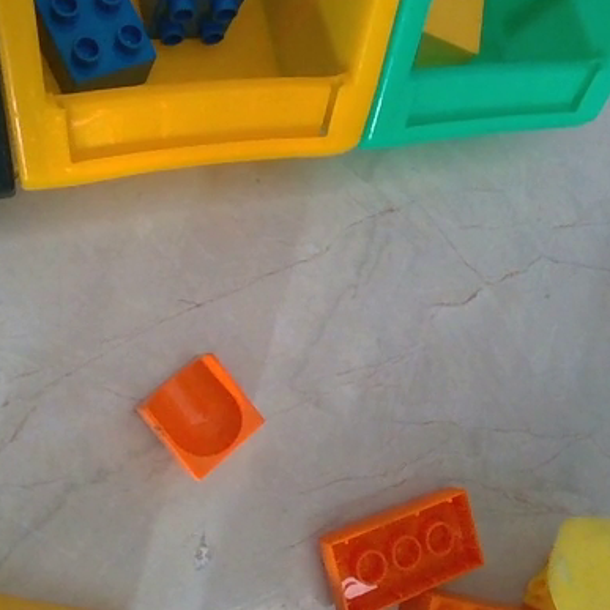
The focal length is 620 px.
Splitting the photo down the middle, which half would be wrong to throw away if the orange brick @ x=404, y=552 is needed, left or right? Right.
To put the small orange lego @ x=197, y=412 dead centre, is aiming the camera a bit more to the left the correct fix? Yes.
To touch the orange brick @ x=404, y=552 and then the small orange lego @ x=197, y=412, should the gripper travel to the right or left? Left.
